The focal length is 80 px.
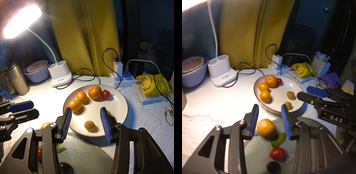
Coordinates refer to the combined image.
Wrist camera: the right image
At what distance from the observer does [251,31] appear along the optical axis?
0.25m

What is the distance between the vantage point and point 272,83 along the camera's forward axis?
0.29 m

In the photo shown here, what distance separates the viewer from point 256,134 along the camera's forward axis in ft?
0.57

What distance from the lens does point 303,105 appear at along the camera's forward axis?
0.915 feet

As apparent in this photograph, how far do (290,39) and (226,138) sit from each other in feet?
1.70

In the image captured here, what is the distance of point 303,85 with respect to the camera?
0.37 metres

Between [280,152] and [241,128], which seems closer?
[241,128]

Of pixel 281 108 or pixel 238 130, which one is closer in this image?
pixel 238 130

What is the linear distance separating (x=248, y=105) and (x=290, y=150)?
0.17 m

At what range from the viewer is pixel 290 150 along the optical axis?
15.1 centimetres

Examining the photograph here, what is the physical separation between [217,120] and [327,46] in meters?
1.16

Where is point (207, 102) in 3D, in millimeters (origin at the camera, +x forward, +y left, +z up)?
(198, 191, -49)

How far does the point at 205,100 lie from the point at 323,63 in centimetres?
59.6

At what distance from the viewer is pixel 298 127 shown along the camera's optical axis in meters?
0.07

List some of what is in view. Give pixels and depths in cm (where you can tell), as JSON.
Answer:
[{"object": "cherry tomato", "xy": [279, 81], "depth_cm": 31.7}, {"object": "red tomato", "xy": [277, 153], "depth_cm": 12.6}, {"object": "green leaf", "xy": [279, 139], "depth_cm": 17.0}, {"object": "bowl", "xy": [192, 73]}, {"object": "grey plate", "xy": [256, 149], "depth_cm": 14.4}, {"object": "dark fruit", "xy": [273, 167]}]

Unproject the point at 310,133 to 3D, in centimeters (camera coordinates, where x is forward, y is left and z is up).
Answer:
(6.4, -4.1, -4.6)

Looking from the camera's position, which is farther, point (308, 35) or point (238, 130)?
point (308, 35)

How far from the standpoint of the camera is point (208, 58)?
0.808ft
